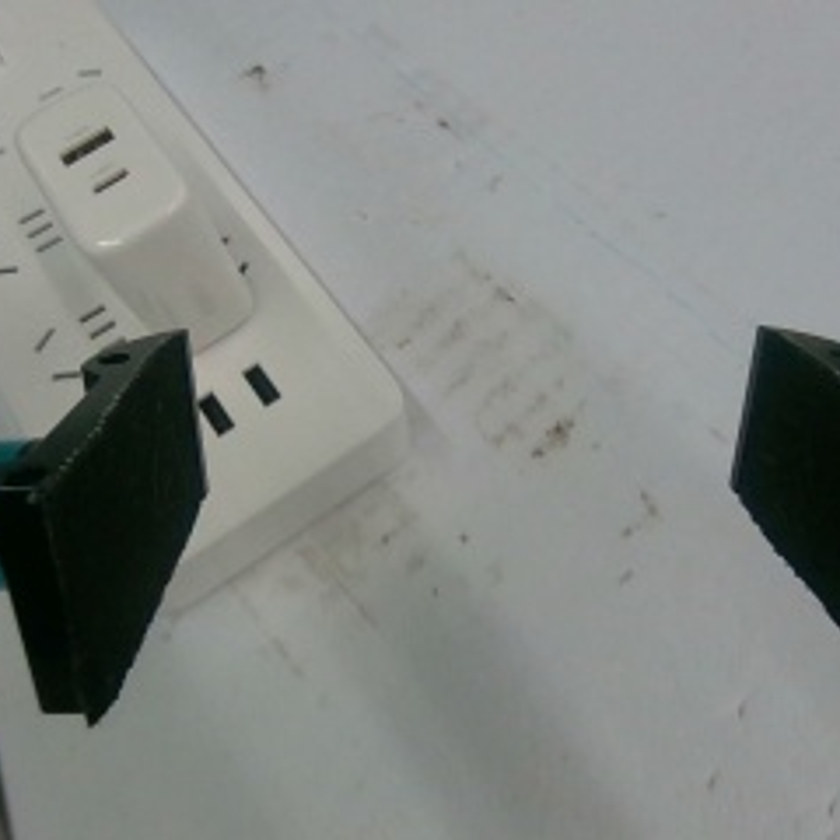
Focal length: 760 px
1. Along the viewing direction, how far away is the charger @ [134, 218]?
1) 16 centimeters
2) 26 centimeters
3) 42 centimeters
1)
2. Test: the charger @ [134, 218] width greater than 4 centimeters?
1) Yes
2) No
2)
